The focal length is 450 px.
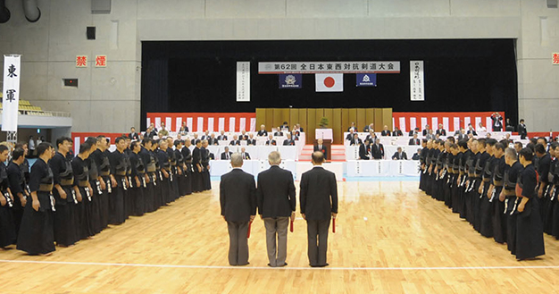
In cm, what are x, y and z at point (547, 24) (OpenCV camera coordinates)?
(1342, -612, 2241)

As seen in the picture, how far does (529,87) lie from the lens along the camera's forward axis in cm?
2245

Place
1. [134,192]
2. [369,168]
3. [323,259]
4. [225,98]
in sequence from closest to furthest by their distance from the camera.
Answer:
[323,259] < [134,192] < [369,168] < [225,98]

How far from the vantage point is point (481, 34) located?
22371 millimetres

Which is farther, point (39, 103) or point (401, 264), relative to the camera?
point (39, 103)

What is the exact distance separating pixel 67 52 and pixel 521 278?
2446 centimetres

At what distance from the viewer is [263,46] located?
939 inches

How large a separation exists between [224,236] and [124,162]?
2540mm

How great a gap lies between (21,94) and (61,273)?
73.4 ft

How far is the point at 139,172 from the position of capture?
32.2ft

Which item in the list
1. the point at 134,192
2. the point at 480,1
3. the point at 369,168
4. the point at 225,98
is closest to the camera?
the point at 134,192

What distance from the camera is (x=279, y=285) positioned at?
524cm

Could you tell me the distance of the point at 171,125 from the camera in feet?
81.2

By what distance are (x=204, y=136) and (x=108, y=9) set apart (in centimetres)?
895

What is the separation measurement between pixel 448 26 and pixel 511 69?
13.6ft

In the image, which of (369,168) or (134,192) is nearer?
(134,192)

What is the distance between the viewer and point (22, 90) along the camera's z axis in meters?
24.6

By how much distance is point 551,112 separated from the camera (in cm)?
2240

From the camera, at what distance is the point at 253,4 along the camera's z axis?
23.1 m

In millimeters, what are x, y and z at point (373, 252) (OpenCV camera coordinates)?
(1420, 1588, 6834)

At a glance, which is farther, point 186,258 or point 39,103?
point 39,103

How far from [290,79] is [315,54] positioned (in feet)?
8.76

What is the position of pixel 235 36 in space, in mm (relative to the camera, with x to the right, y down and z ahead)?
(-2259, -5660, 23135)
